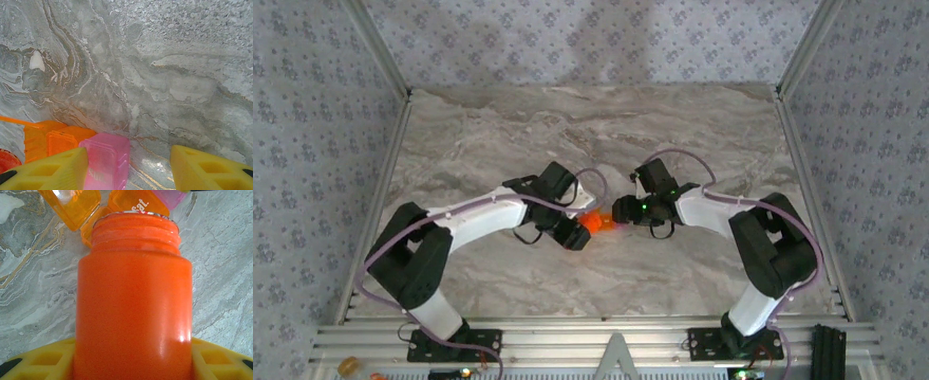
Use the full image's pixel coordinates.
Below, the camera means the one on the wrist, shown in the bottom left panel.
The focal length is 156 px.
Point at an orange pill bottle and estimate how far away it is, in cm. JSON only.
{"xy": [134, 309], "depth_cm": 5.4}
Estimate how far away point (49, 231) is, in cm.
11.2
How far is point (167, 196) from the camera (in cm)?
10.8
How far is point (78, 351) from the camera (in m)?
0.06
